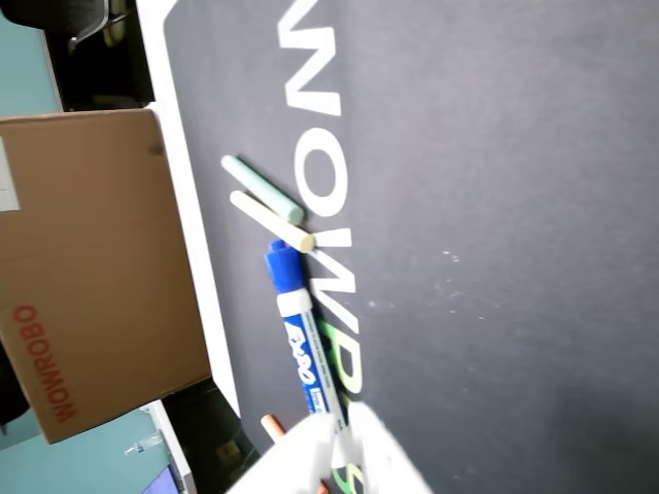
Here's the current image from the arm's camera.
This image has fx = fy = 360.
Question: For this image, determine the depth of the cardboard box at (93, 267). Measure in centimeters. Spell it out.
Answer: forty-six centimetres

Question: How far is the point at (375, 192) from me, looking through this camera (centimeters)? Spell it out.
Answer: thirteen centimetres

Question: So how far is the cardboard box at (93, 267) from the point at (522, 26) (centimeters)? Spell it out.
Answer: fifty-two centimetres

